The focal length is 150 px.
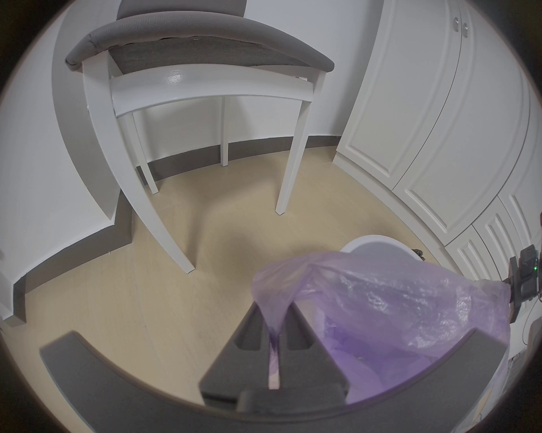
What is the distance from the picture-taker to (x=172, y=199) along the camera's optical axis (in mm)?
471

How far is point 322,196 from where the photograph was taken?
0.611 meters

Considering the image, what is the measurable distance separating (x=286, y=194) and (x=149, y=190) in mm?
542

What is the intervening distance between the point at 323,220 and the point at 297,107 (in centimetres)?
63.6

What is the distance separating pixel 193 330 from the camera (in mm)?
243

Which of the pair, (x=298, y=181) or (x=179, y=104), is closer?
(x=179, y=104)

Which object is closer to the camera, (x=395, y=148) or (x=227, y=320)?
(x=227, y=320)

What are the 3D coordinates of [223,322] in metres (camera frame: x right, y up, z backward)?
(-0.102, -0.230, -0.268)

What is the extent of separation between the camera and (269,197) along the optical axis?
1.806ft

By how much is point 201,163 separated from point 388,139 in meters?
0.885

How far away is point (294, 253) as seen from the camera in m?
0.412

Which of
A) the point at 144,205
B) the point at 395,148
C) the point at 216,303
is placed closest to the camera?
the point at 144,205

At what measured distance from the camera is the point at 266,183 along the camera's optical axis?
609 mm

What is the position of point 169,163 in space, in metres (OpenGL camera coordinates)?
(-0.418, 0.227, -0.509)

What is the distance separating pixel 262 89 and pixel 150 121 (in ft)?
1.589

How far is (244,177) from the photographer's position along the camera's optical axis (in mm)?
614

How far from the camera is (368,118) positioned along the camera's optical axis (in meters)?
0.556

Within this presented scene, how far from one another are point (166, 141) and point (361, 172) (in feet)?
3.141

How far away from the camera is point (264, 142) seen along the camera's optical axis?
2.400 ft

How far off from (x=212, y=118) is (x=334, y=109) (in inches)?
32.45

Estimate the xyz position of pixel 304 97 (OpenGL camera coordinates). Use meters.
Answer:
(0.064, 0.225, -0.222)

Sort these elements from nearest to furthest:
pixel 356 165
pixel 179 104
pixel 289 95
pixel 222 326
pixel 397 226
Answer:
pixel 289 95, pixel 222 326, pixel 179 104, pixel 397 226, pixel 356 165

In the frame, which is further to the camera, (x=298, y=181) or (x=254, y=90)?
(x=298, y=181)
